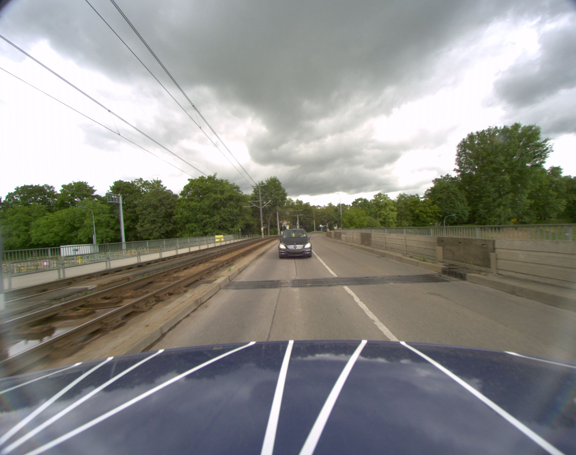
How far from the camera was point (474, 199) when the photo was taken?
74306 mm

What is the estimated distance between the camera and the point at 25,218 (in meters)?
54.2

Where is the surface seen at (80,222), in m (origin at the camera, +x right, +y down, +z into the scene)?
(-48.08, -1.14, 51.05)

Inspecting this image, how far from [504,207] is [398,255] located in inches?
3432

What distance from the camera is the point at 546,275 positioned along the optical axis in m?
4.13

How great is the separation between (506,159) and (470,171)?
9.28 metres

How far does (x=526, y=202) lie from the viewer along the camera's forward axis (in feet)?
221

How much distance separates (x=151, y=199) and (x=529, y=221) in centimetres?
11818

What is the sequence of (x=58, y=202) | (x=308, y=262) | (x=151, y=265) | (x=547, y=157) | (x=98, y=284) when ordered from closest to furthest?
(x=98, y=284)
(x=308, y=262)
(x=151, y=265)
(x=58, y=202)
(x=547, y=157)

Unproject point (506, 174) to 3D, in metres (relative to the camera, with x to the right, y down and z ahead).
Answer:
(66.19, -15.93, 64.53)

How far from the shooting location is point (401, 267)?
8.51 m

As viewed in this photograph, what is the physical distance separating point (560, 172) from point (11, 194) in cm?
17311

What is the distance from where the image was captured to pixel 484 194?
6965 cm

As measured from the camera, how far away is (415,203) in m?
75.5

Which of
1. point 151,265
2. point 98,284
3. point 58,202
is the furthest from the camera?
point 58,202

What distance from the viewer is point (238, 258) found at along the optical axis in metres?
11.9

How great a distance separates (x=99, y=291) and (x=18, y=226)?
77380 mm

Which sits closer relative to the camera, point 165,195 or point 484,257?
point 484,257

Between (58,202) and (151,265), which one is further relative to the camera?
(58,202)

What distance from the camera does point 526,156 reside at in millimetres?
65417

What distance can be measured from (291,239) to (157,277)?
709 centimetres

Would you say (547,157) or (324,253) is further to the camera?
(547,157)

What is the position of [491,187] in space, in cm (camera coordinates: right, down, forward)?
(6461, -1264, 6772)
